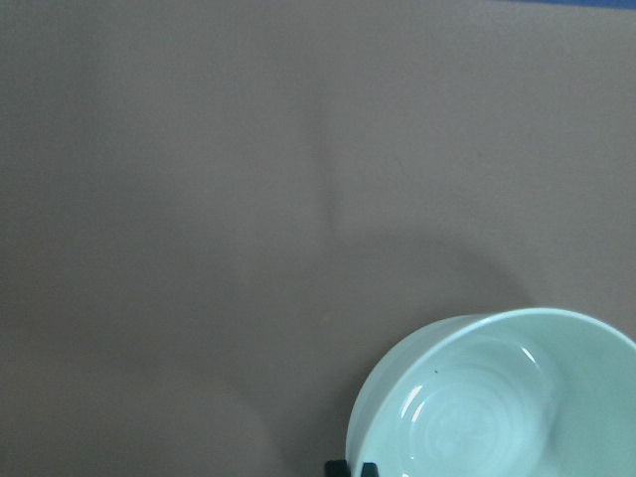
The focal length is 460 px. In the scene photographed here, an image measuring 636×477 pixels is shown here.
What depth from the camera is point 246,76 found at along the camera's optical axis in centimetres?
18.0

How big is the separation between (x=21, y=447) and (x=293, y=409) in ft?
0.357

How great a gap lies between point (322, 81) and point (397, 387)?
0.391 ft

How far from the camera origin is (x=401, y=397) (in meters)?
0.185

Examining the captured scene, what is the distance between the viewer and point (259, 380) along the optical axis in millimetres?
186

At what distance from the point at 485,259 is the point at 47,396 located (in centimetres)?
18.3

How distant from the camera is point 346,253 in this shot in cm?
18.5

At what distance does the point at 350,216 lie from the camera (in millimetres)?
184

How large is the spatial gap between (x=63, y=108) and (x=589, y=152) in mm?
209

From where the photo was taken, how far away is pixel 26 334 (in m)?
0.181

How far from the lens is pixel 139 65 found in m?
0.178

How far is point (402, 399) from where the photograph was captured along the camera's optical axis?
185mm

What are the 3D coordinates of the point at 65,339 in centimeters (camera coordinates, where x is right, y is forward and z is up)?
(-10.0, 18.2, -3.9)

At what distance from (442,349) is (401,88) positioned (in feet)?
0.344

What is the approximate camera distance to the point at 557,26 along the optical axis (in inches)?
7.25

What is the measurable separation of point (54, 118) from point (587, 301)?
22.5 centimetres

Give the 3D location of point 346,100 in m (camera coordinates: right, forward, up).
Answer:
(0.011, 0.182, 0.055)

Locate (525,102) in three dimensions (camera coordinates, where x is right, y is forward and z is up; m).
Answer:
(0.083, 0.185, 0.055)
